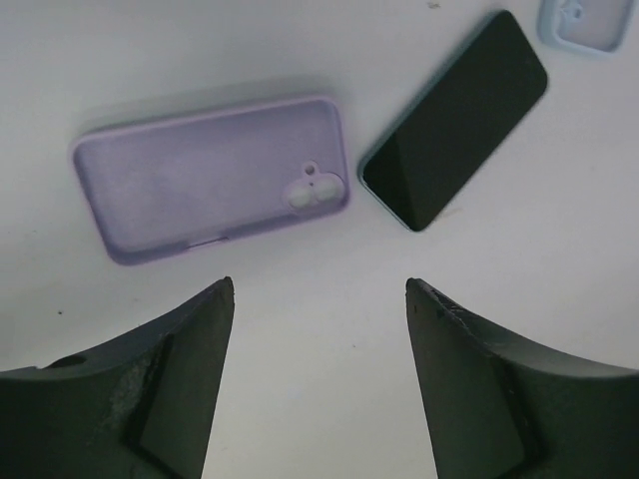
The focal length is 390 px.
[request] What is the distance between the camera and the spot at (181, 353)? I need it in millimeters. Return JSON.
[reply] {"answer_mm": 95}
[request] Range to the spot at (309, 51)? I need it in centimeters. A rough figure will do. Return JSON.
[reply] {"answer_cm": 22}
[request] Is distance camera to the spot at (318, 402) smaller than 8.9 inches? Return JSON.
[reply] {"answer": false}
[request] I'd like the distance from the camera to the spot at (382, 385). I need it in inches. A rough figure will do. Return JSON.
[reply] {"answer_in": 12}
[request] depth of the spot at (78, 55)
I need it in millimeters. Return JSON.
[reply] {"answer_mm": 191}
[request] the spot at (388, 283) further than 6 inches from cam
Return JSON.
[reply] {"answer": true}
